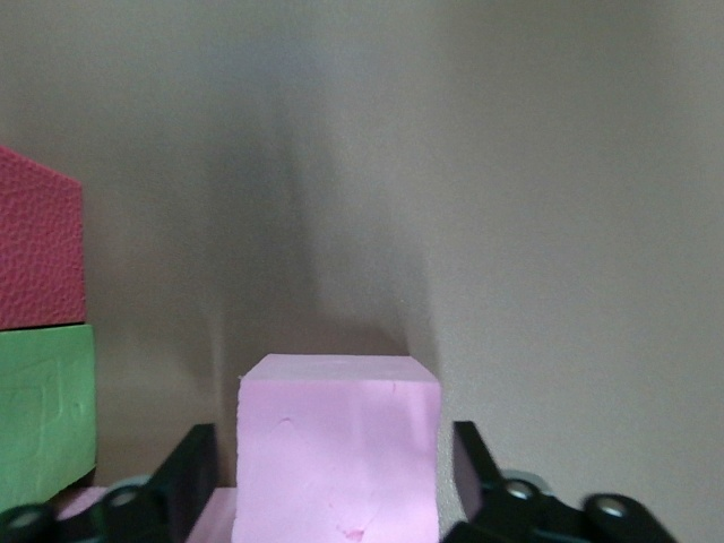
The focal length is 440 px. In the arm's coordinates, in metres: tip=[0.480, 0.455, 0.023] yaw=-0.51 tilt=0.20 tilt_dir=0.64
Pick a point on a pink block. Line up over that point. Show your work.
Pink block: at (337, 453)
Going straight down, the gripper lands at: (335, 432)
Error right in the image ≈ 0.000 m
Error up in the image ≈ 0.007 m, ignoring height (the point only appears below the landing spot because of the viewpoint)
Image right, in the arm's axes = (cos(yaw), sin(yaw)) = (cos(-0.51), sin(-0.51)) = (0.873, -0.488)
Image up, in the arm's axes = (-sin(yaw), cos(yaw)) = (0.488, 0.873)
Move = error right · image right + error up · image up = 0.000 · (0.873, -0.488) + 0.007 · (0.488, 0.873) = (0.003, 0.006) m
Target = tip + move = (0.480, 0.455) + (0.003, 0.006) = (0.483, 0.461) m
Length of the move = √(0.003² + 0.006²) = 0.007 m
Already lined up (within 0.02 m)? 0.007 < 0.02, so yes
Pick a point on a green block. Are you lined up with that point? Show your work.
Green block: at (45, 407)
Going straight down, the gripper lands at: (335, 432)
Error right in the image ≈ -0.100 m
Error up in the image ≈ 0.014 m
Image right, in the arm's axes = (cos(yaw), sin(yaw)) = (cos(-0.51), sin(-0.51)) = (0.873, -0.488)
Image up, in the arm's axes = (-sin(yaw), cos(yaw)) = (0.488, 0.873)
Move = error right · image right + error up · image up = -0.100 · (0.873, -0.488) + 0.014 · (0.488, 0.873) = (-0.080, 0.061) m
Target = tip + move = (0.480, 0.455) + (-0.080, 0.061) = (0.400, 0.516) m
Length of the move = √((-0.080)² + 0.061²) = 0.101 m
Lined up (within 0.02 m)? 0.101 ≥ 0.02, so no
